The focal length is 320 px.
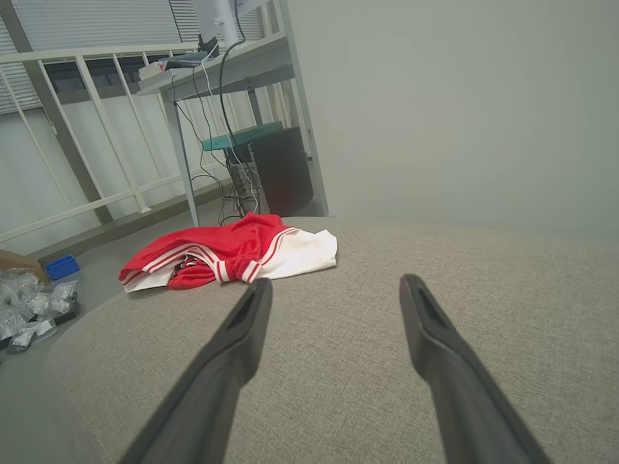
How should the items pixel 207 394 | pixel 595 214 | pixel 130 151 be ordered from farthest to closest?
pixel 130 151 > pixel 595 214 > pixel 207 394

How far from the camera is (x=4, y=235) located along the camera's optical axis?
1825mm

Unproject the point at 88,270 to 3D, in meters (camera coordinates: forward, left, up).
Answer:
(1.789, 1.200, -0.215)

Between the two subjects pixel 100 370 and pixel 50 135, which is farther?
pixel 50 135

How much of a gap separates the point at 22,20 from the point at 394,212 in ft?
7.345

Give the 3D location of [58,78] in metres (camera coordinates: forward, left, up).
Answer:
(1.944, 1.437, 0.875)

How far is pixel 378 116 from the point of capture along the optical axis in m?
0.779

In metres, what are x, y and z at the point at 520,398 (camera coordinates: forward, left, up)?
(0.184, -0.134, -0.106)

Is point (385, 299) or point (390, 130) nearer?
point (385, 299)

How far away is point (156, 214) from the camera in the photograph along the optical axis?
2.407m

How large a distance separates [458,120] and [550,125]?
0.168 meters

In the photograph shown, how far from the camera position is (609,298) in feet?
0.798

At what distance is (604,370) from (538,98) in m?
0.544

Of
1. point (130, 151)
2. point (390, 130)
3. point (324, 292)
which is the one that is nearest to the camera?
point (324, 292)

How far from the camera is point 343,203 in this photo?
96.5 centimetres

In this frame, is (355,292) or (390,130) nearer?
(355,292)

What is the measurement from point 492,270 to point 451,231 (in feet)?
0.441

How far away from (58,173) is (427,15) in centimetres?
220.8

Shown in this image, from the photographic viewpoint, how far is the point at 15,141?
6.082ft

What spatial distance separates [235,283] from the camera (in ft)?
1.387

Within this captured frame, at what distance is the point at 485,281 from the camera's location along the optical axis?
30.2 centimetres

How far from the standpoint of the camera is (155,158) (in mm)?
2411

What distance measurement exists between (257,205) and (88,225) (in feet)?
4.132
